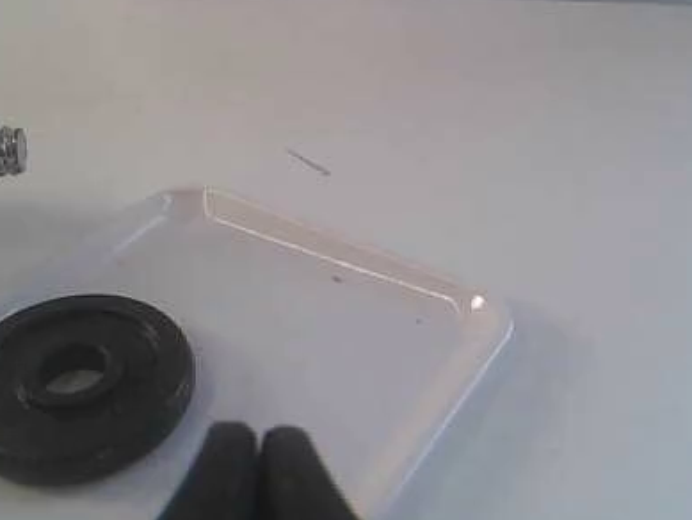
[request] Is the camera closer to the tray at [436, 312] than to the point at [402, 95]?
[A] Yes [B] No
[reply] [A] Yes
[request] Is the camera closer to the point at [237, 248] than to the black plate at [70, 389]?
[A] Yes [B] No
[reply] [B] No
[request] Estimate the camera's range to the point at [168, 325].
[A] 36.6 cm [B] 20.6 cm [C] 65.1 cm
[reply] [A] 36.6 cm
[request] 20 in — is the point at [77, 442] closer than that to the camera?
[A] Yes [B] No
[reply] [A] Yes
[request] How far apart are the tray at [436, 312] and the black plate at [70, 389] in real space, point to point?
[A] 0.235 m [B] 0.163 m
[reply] [B] 0.163 m
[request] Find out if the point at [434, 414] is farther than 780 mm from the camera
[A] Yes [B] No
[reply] [B] No
